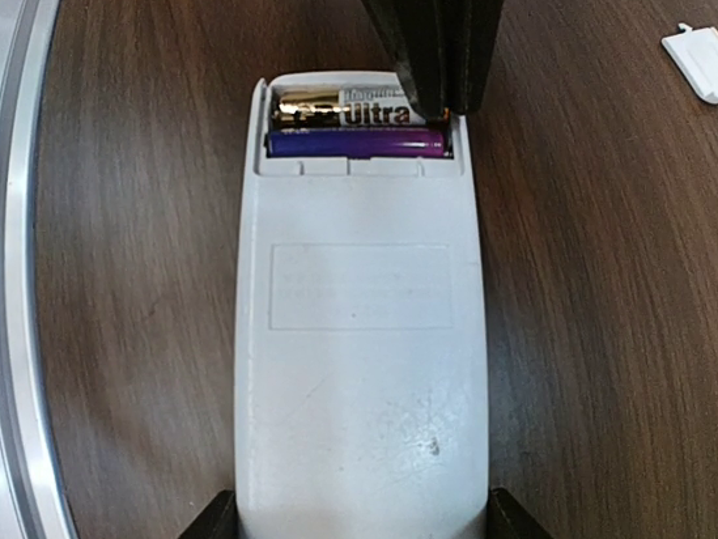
Are the fingers to the left of the small white battery cover at x=710, y=66? (Y/N)
Y.
Answer right or left: which side of the purple battery is the gripper on in the image?
Right.
